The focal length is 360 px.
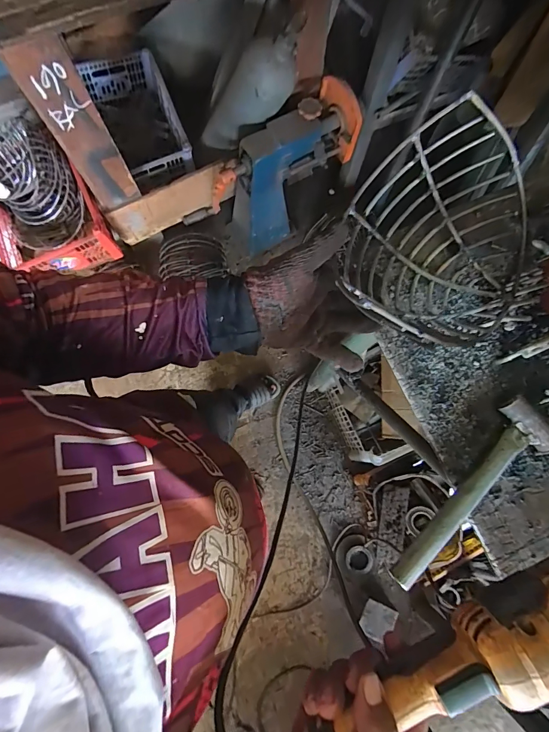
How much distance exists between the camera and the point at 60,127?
2.856 feet

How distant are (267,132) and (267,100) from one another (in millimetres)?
82

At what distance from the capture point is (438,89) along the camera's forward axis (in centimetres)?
107.8

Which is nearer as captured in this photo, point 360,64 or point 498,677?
point 498,677

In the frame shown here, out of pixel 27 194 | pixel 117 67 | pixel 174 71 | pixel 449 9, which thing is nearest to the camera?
pixel 449 9

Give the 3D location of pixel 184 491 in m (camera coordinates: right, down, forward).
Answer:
(-0.068, 0.095, 0.274)

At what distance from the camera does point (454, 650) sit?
0.828 feet

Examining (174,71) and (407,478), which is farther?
(174,71)

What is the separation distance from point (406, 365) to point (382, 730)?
0.32 meters

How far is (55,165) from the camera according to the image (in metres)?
1.10

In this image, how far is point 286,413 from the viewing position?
1.30 meters

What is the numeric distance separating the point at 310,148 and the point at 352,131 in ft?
0.45

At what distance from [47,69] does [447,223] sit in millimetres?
874

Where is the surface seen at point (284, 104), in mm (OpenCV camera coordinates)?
(28, -744, 1039)

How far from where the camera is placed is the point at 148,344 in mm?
344

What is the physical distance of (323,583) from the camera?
46.57 inches

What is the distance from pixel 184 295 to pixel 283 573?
3.726ft

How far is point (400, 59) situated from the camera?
974 millimetres

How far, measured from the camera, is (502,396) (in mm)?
427

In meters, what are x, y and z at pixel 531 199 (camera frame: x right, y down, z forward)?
(0.342, -0.221, 0.484)

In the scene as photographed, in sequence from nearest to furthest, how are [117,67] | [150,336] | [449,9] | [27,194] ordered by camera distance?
[150,336]
[449,9]
[27,194]
[117,67]

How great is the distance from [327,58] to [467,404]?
1305 millimetres

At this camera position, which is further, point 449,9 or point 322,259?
point 449,9
